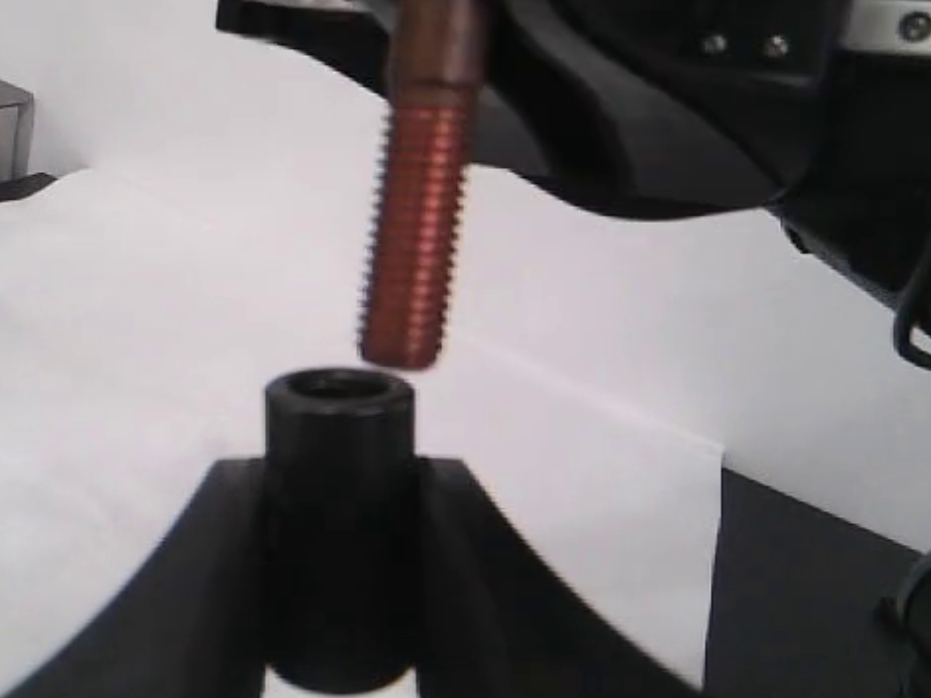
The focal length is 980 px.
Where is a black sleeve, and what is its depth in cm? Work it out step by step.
Pixel: (343, 520)
Edges: (340, 369), (340, 693)
Span in the image = 693 − 369 = 324 px
Real span ≈ 3.5 cm
Depth = focal length × real span ÷ span in the image = 980 × 3.5 ÷ 324 = 10.6 cm
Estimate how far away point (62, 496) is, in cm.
48.9
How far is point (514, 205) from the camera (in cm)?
72.3
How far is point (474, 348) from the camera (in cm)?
75.4
